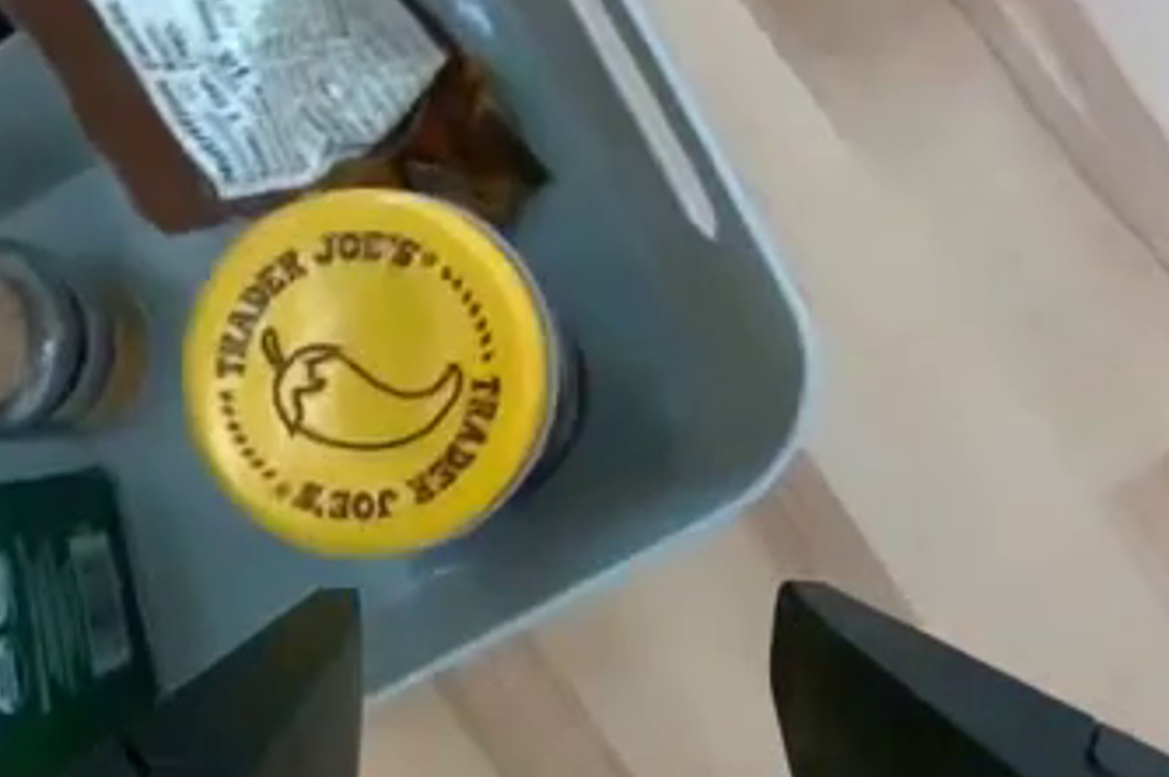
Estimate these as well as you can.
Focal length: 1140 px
The yellow-lidded jar: how wide?
A) 5.0 cm B) 10.8 cm
A)

The yellow-lidded jar — depth?
A) 22.2 cm B) 14.8 cm
B)

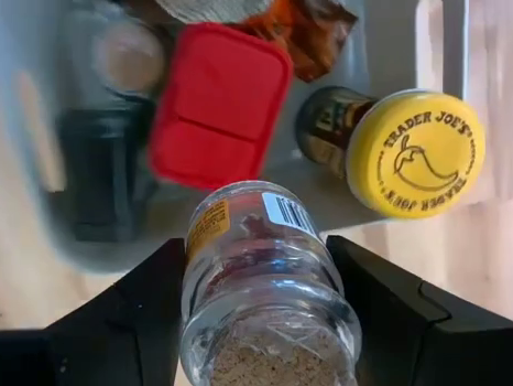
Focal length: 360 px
The yellow lid at (418, 139): how wide?
A) 2.4 cm B) 5.1 cm
B)

The jar at (269, 314) — depth?
A) 6.4 cm B) 24.5 cm C) 12.5 cm D) 3.3 cm
A)

